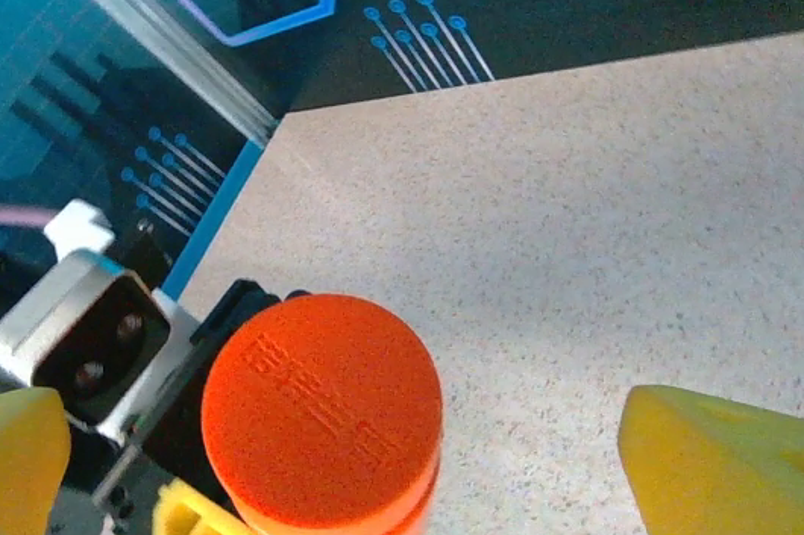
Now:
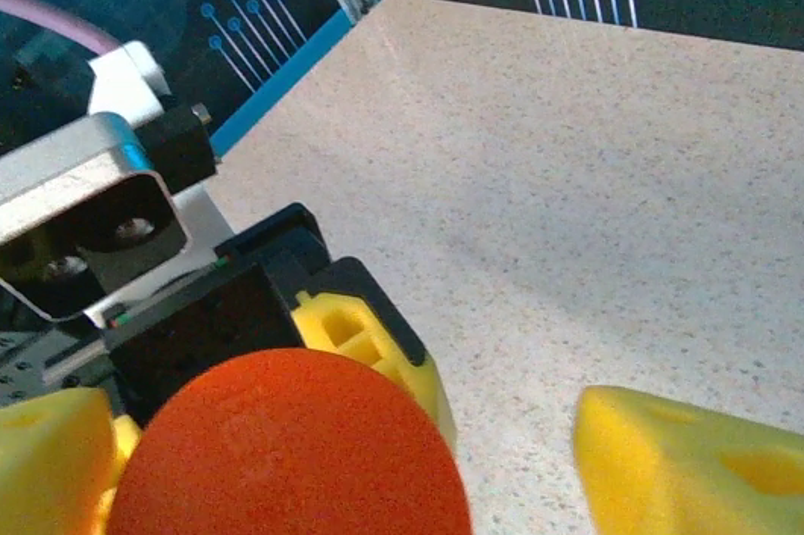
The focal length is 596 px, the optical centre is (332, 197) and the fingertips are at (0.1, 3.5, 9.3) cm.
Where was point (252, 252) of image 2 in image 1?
[221, 325]
